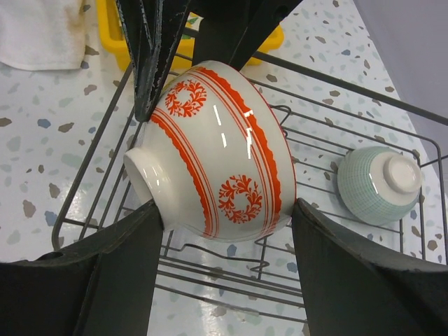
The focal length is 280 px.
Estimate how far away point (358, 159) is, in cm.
36.0
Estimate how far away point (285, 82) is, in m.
0.445
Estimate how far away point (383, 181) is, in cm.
33.5
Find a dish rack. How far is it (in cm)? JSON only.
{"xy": [193, 260], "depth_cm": 32.4}
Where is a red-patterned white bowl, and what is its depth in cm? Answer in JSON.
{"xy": [212, 162], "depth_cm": 12.3}
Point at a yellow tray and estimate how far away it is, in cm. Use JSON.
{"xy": [110, 34], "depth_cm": 34.1}
